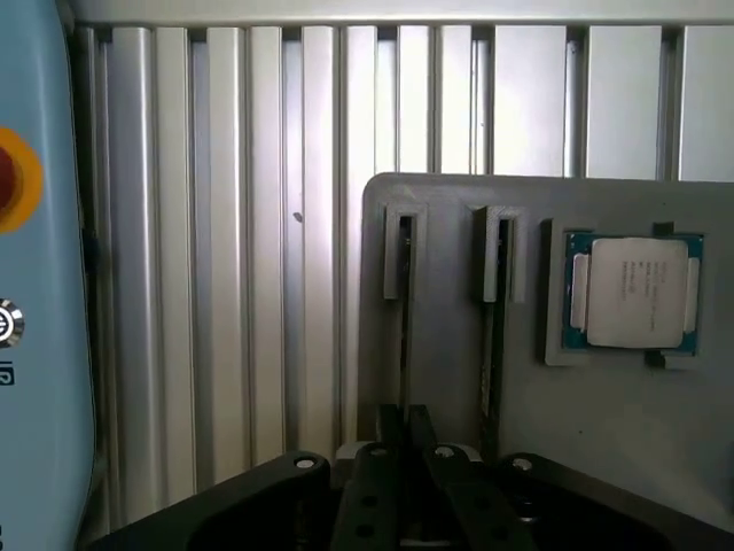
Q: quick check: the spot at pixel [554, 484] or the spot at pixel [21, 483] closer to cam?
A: The spot at pixel [554, 484].
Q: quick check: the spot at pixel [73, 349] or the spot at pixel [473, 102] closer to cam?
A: The spot at pixel [73, 349].
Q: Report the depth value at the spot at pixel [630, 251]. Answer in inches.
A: ~6.7 inches.
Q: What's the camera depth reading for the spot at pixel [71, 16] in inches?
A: ~6.8 inches.
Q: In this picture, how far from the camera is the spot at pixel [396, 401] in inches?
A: ~7.4 inches.
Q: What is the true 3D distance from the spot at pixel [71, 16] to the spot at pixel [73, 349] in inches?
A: ~5.0 inches.
